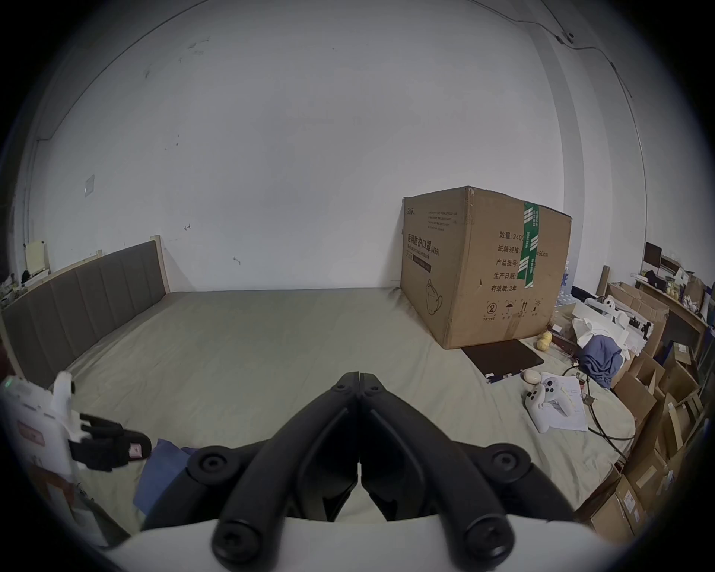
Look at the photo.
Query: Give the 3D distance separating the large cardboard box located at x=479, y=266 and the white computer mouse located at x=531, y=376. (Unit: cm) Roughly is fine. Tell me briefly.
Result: Roughly 36 cm in a straight line.
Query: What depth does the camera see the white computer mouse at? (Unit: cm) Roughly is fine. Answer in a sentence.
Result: The camera is 42 cm from the white computer mouse.
